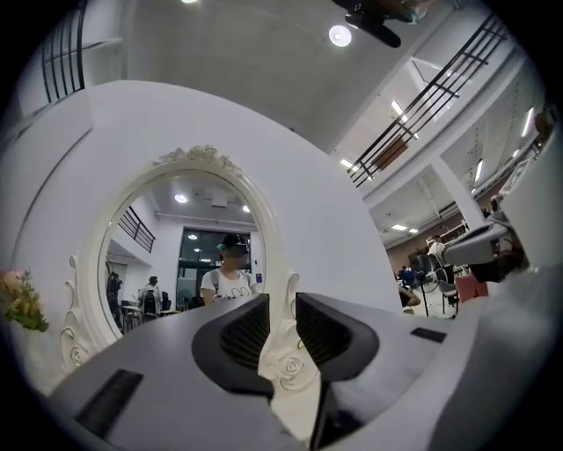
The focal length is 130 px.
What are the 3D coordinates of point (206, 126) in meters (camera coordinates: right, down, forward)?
(-0.384, -0.503, 0.527)

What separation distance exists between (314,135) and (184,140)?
4532 millimetres

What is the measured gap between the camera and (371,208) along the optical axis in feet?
8.627

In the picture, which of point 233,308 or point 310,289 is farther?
point 310,289

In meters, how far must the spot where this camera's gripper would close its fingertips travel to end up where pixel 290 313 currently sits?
0.251

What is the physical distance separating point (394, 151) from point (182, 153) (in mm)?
3519

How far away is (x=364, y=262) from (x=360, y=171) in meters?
3.273

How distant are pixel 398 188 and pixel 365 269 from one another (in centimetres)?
255.9

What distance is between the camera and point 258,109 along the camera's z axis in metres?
3.174

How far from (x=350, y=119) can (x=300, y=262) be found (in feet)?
15.538

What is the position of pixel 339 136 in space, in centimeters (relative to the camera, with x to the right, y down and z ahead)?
(184.1, -288.7, 361.8)

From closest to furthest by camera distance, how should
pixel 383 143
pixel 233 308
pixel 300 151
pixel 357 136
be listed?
pixel 233 308
pixel 300 151
pixel 383 143
pixel 357 136

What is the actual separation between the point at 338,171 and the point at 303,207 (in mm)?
688

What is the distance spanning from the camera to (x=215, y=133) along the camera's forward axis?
0.527 metres

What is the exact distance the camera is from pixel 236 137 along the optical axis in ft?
1.911

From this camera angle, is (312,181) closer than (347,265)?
No

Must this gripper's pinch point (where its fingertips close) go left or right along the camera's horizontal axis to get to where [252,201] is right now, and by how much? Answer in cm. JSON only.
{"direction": "left", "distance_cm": 10.0}

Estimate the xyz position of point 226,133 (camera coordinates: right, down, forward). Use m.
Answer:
(-0.282, -0.469, 0.568)

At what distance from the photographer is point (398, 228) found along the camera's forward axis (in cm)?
392.8

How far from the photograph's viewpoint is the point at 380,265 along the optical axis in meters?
0.636

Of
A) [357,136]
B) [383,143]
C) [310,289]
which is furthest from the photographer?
[357,136]

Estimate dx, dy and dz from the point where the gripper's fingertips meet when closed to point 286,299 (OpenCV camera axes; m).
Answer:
(0.003, 0.131, 0.196)

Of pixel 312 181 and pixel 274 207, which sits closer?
pixel 274 207

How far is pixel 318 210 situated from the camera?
591 mm

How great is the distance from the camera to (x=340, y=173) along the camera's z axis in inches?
39.88

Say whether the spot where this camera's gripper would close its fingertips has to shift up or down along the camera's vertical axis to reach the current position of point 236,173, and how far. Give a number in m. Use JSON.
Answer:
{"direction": "up", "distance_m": 0.232}

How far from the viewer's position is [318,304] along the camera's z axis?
0.083 m
